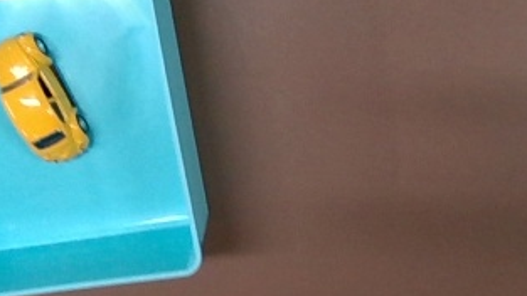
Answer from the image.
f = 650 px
From this photo, how wide is the yellow beetle car in cm?
Answer:
4.9 cm.
Okay, and how long is the yellow beetle car in cm?
Answer:
10.3 cm.
At what distance from the camera does the yellow beetle car appear in cm?
Answer:
51.0 cm.
